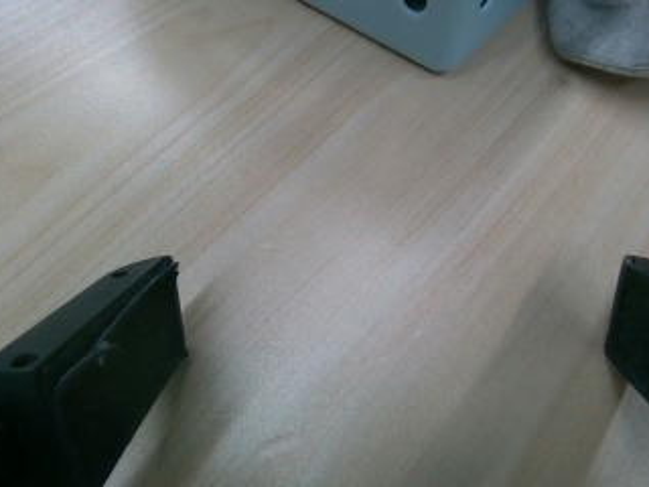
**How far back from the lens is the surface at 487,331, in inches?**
4.0in

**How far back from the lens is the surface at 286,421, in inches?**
3.7in

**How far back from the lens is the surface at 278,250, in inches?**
4.4in

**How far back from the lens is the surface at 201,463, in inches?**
3.6in

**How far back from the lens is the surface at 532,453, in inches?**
3.5in

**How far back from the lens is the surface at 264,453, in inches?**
3.6in

